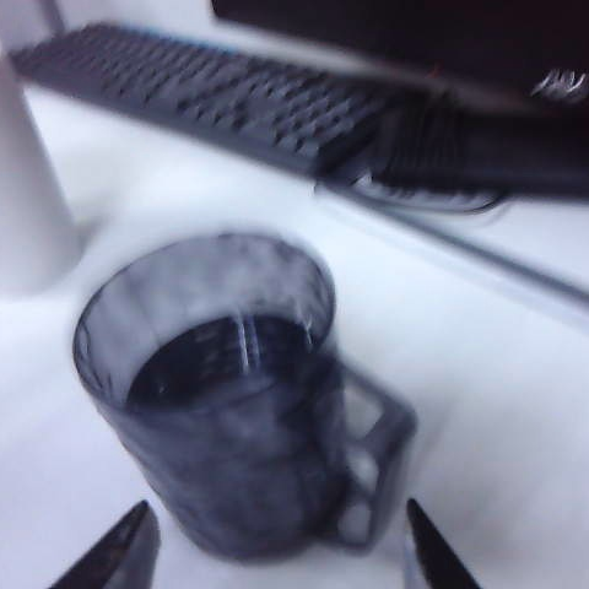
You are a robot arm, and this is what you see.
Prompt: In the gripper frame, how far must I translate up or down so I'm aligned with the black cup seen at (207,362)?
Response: down: 47 millimetres

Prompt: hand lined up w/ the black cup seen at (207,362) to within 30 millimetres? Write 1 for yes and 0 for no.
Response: 0

